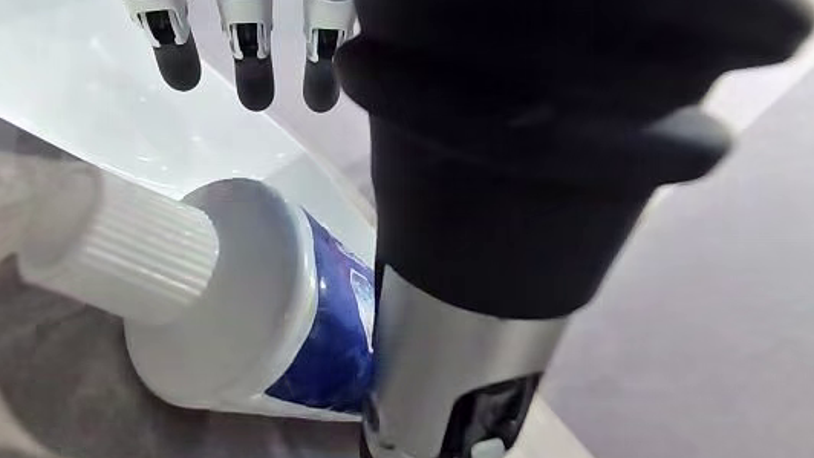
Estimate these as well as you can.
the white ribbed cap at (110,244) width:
0.7 inches
